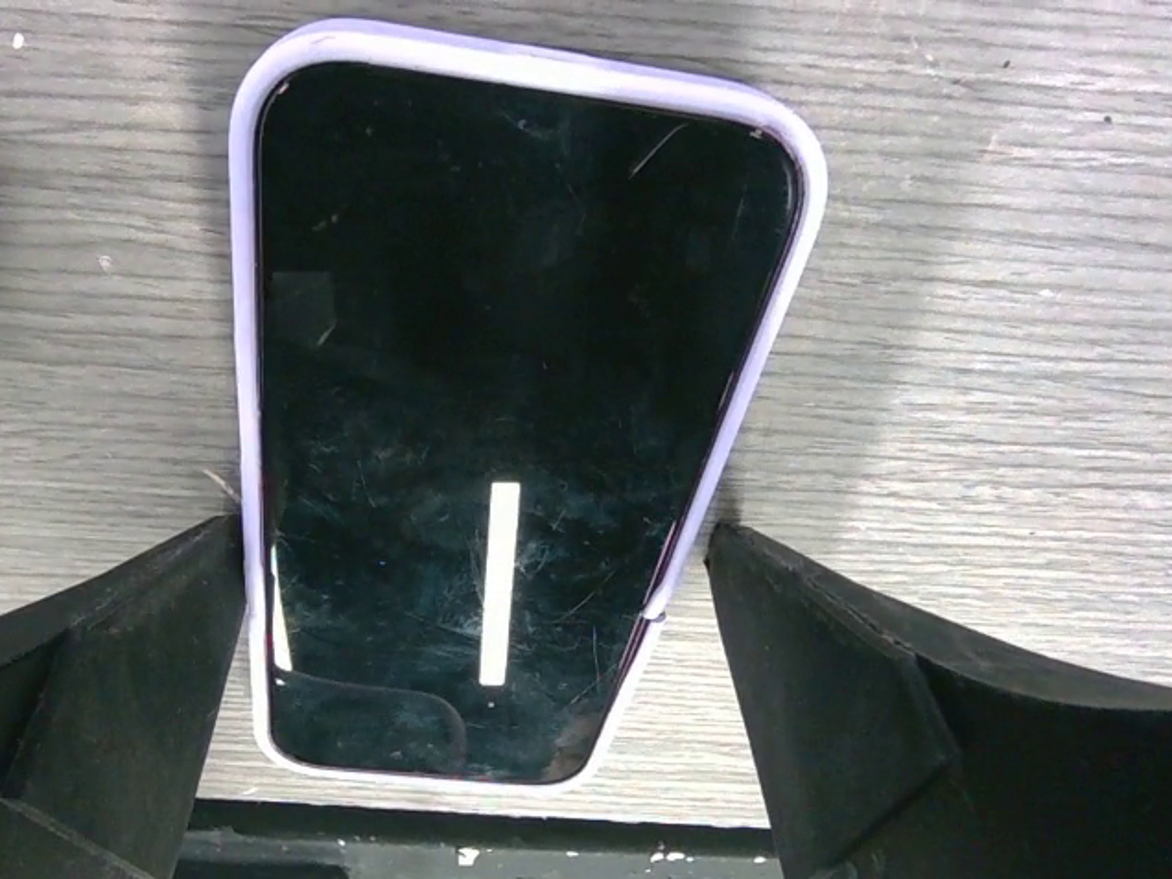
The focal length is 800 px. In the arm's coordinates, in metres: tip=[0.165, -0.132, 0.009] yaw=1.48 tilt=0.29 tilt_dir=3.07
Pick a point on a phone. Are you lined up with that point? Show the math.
Phone: at (529, 212)
Where the gripper would land: (476, 542)
Gap right in the image ≈ 0.008 m
Gap up in the image ≈ 0.065 m
Image right, in the arm's axes = (cos(yaw), sin(yaw)) = (cos(1.48), sin(1.48)) = (0.091, 0.996)
Image up, in the arm's axes = (-sin(yaw), cos(yaw)) = (-0.996, 0.091)
Move = gap right · image right + gap up · image up = 0.008 · (0.091, 0.996) + 0.065 · (-0.996, 0.091) = (-0.064, 0.014) m
Goal = tip + move = (0.165, -0.132) + (-0.064, 0.014) = (0.101, -0.118) m
Length of the move = √((-0.064)² + 0.014²) = 0.066 m
Lined up (within 0.02 m)? 0.066 ≥ 0.02, so no
